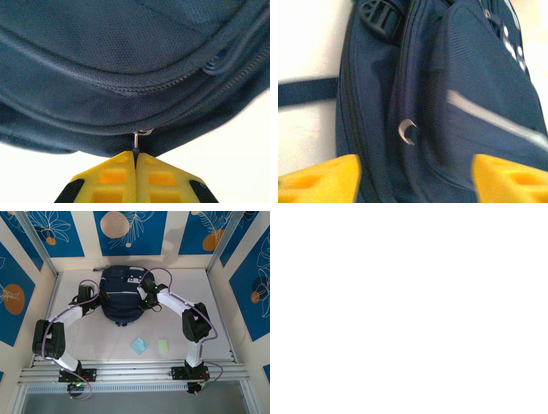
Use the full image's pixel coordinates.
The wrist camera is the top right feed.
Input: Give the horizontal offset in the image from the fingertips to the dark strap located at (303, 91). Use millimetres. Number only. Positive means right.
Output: -104
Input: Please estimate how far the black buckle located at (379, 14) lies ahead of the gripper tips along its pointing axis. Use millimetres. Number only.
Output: 134
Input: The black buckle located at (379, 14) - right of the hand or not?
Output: nope
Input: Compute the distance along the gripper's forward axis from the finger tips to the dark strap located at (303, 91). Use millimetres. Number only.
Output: 71
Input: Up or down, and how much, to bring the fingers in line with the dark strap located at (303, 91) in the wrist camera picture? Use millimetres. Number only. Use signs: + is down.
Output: -15
